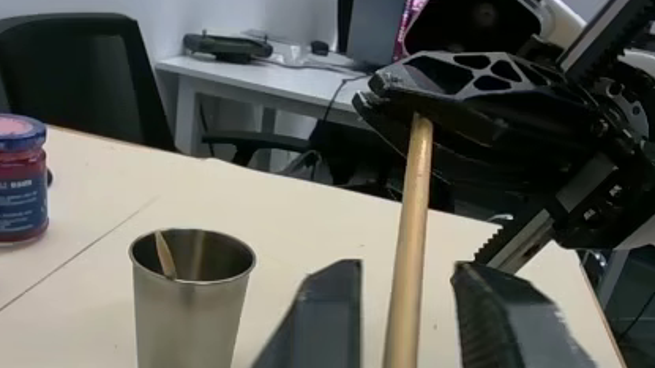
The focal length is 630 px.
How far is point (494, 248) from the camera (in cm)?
20.9
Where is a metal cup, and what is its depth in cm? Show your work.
Location: (188, 319)
Opposite edges: (136, 320), (239, 320)
Size in pixels = 239 - 136 = 103 px
Real size ≈ 5.2 cm
Depth = focal length · real size / size in pixels = 630 · 5.2 / 103 = 31.8 cm
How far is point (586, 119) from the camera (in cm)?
17.6
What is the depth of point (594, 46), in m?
0.185
